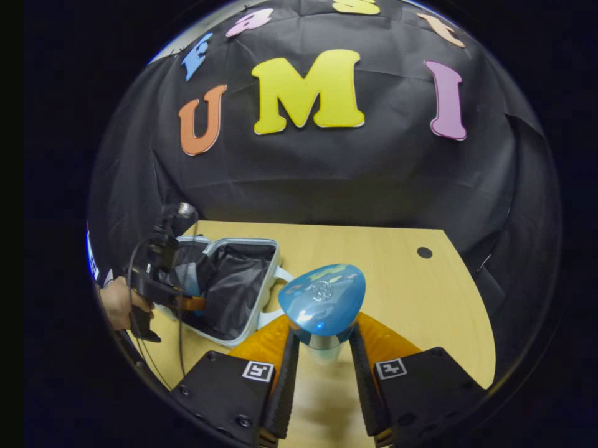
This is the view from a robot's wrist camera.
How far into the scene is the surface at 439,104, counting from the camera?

14.4 in

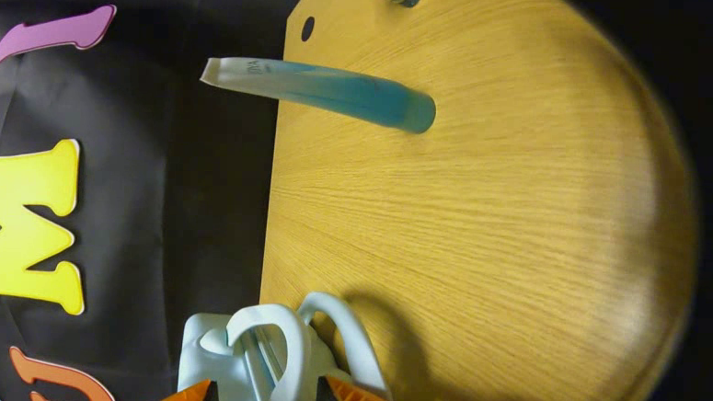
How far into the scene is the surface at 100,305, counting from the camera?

12.9 in

